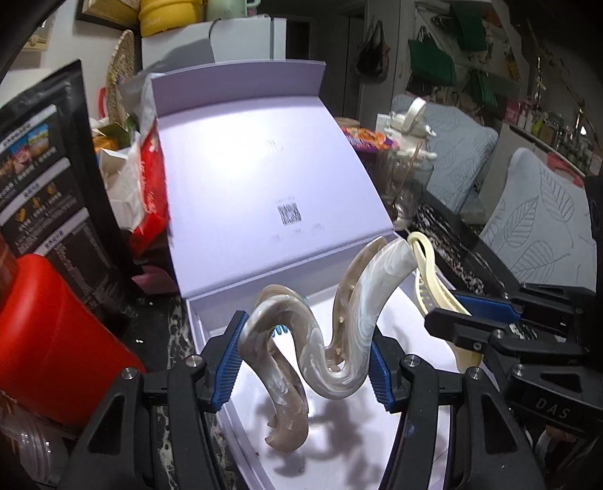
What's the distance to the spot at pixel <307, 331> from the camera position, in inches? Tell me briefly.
In this image, the depth of the spot at pixel <307, 331> is roughly 3.6 in.
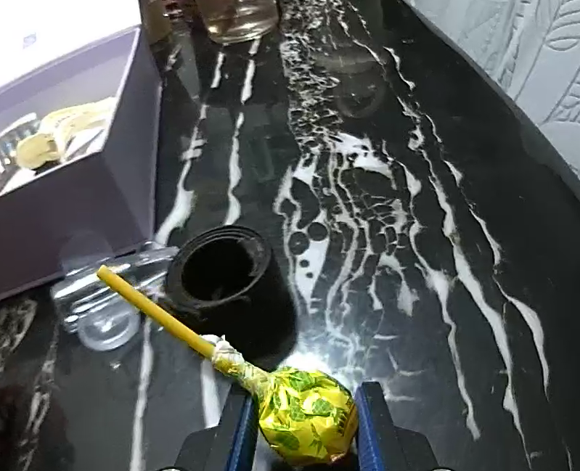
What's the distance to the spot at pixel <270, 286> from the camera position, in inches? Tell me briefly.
In this image, the depth of the spot at pixel <270, 286> is roughly 6.2 in.
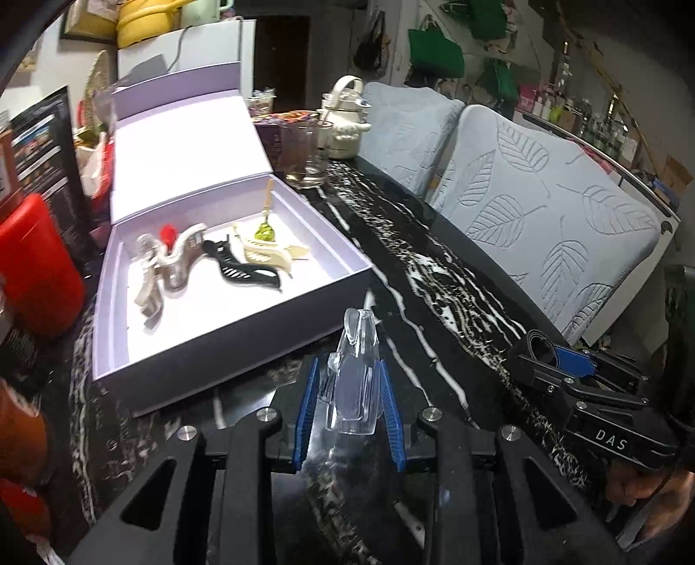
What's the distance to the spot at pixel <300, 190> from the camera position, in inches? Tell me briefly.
In this image, the depth of the spot at pixel <300, 190> is roughly 16.3 in.
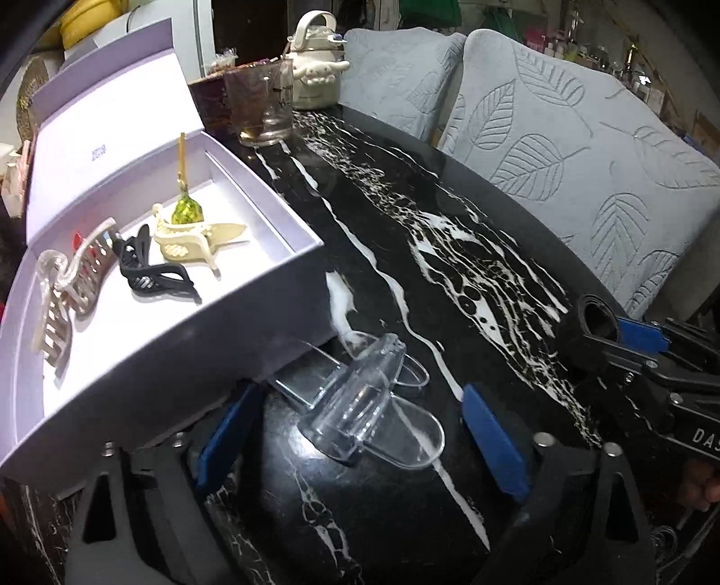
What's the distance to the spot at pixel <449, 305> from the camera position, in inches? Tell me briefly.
In this image, the depth of the spot at pixel <449, 305> is roughly 5.9 in.
